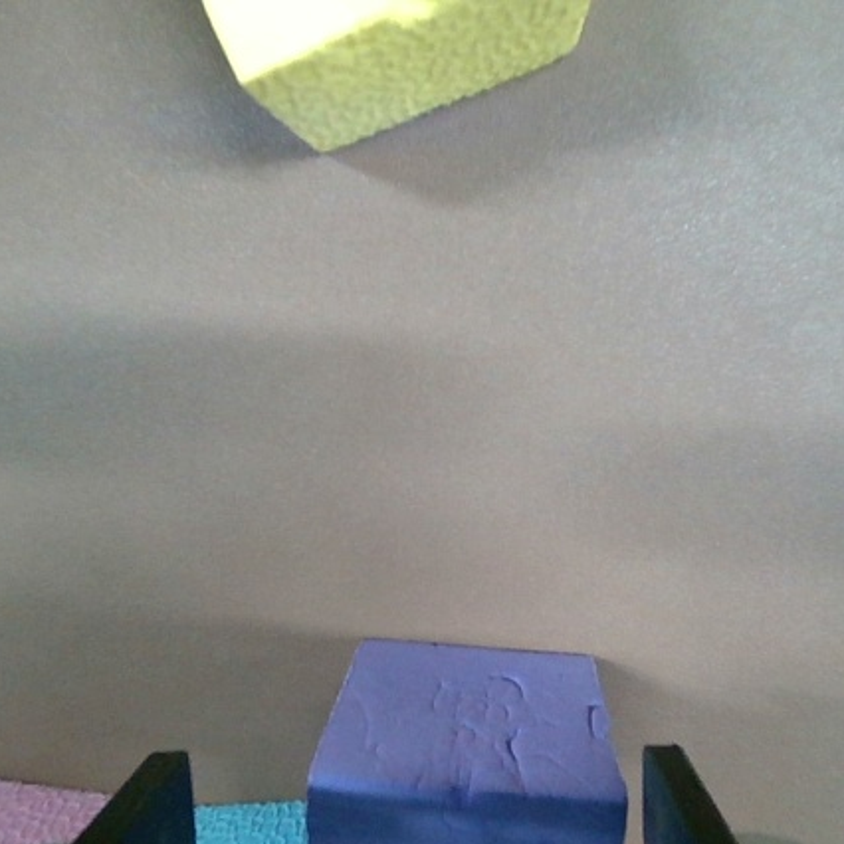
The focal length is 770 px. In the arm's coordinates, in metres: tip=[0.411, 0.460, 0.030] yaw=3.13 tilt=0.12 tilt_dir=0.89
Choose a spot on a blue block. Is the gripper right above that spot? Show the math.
Blue block: at (468, 797)
Where the gripper would land: (419, 757)
Offset right in the image ≈ 0.013 m
Offset up in the image ≈ 0.010 m (measured in the arm's xy plane; from this camera angle, the point appears below the landing spot)
Image right, in the arm's axes = (cos(yaw), sin(yaw)) = (cos(3.13), sin(3.13)) = (-1.000, 0.012)
Image up, in the arm's axes = (-sin(yaw), cos(yaw)) = (-0.012, -1.000)
Move = offset right * image right + offset up * image up = 0.013 * (-1.000, 0.012) + 0.010 * (-0.012, -1.000) = (-0.013, -0.010) m
New position = tip + move = (0.411, 0.460) + (-0.013, -0.010) = (0.398, 0.450) m
Length of the move = sqrt((-0.013)^2 + (-0.010)^2) = 0.016 m
Lined up (within 0.02 m)? 0.016 < 0.02, so yes
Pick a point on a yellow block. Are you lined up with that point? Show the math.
Yellow block: at (343, 70)
Where the gripper would land: (419, 757)
Offset right in the image ≈ -0.007 m
Offset up in the image ≈ 0.132 m
Image right, in the arm's axes = (cos(yaw), sin(yaw)) = (cos(3.13), sin(3.13)) = (-1.000, 0.012)
Image up, in the arm's axes = (-sin(yaw), cos(yaw)) = (-0.012, -1.000)
Move = offset right * image right + offset up * image up = -0.007 * (-1.000, 0.012) + 0.132 * (-0.012, -1.000) = (0.005, -0.132) m
New position = tip + move = (0.411, 0.460) + (0.005, -0.132) = (0.416, 0.328) m
Length of the move = sqrt(0.005^2 + (-0.132)^2) = 0.132 m
Lined up (within 0.02 m)? 0.132 >= 0.02, so no
